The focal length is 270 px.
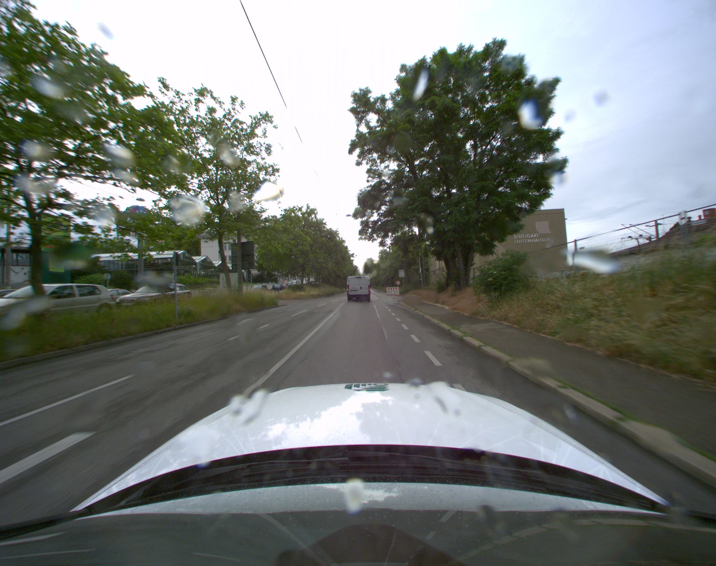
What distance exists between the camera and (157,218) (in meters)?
15.3

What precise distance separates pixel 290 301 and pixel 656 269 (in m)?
25.3

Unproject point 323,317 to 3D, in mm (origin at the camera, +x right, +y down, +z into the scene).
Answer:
(-1847, 1677, 12488)

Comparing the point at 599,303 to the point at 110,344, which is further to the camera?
the point at 110,344

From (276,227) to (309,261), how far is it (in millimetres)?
19865

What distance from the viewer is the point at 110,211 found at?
838 cm

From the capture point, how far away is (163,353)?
6617 millimetres

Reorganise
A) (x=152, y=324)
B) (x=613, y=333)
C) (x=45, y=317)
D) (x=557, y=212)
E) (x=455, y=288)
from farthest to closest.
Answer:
1. (x=557, y=212)
2. (x=455, y=288)
3. (x=152, y=324)
4. (x=45, y=317)
5. (x=613, y=333)

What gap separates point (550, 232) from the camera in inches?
1426

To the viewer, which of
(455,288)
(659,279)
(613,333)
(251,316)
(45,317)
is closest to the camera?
(613,333)

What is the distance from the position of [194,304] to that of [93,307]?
4703 mm

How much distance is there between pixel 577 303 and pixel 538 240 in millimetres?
35504

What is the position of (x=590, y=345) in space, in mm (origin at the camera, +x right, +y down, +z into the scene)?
(4514, 1245, 5326)

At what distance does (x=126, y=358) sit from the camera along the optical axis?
20.5 feet

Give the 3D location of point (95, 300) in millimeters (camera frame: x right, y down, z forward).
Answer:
(-10520, 734, 10544)

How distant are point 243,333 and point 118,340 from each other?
363cm

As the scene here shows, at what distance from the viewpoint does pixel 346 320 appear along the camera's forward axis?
1117 cm

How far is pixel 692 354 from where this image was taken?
11.7 ft

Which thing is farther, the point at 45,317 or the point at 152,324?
the point at 152,324

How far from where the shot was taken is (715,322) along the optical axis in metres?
4.18

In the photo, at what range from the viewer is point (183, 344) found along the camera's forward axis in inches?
301

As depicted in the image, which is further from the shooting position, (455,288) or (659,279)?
(455,288)

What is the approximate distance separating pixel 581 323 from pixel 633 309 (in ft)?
3.09
